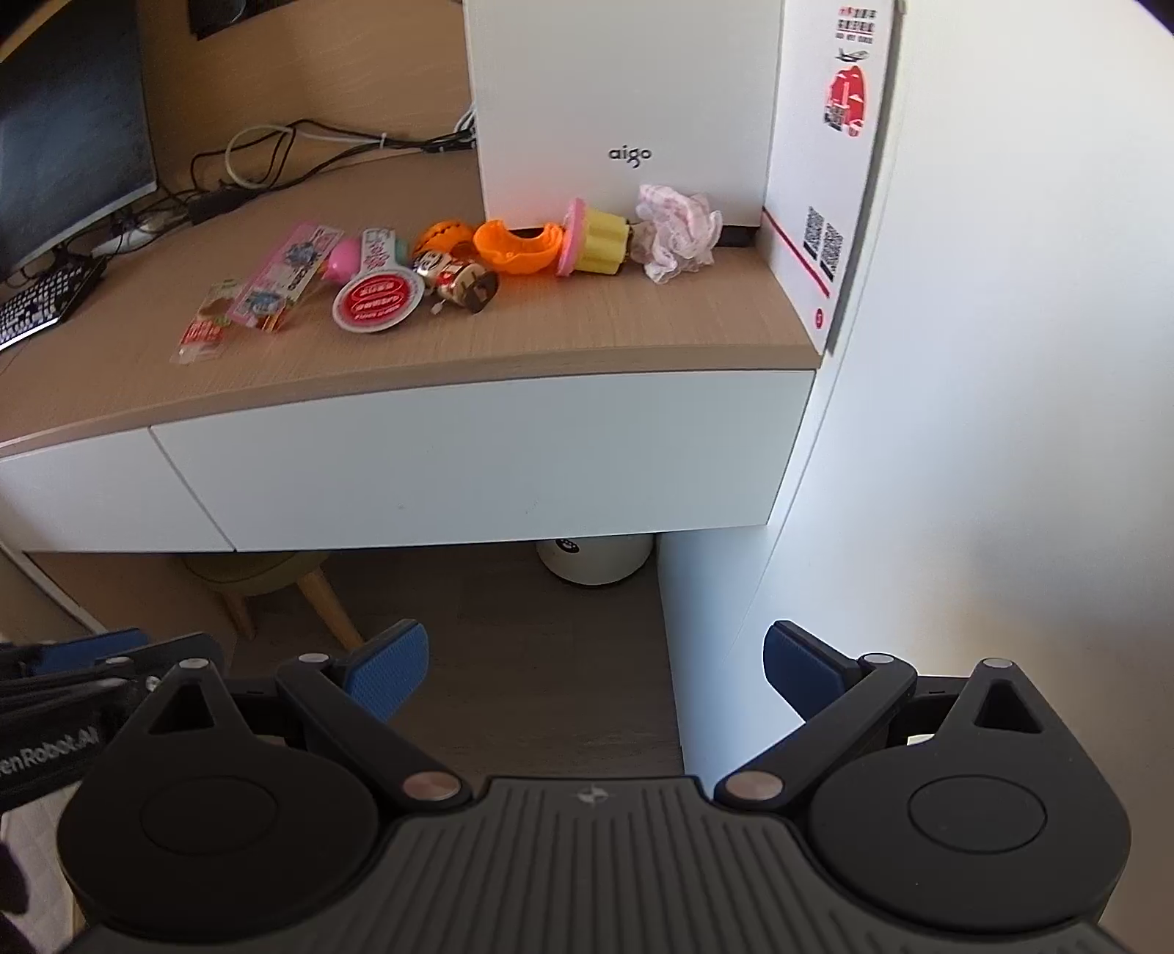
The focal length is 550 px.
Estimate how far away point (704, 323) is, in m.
0.319
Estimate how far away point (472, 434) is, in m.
0.345
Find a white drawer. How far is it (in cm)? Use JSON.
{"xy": [470, 463], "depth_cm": 36.4}
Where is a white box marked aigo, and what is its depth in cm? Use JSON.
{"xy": [624, 111], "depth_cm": 30.9}
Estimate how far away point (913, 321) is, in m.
0.211
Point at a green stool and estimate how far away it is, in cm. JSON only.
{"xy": [257, 577], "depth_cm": 79.2}
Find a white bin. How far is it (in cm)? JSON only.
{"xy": [595, 562], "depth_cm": 103.6}
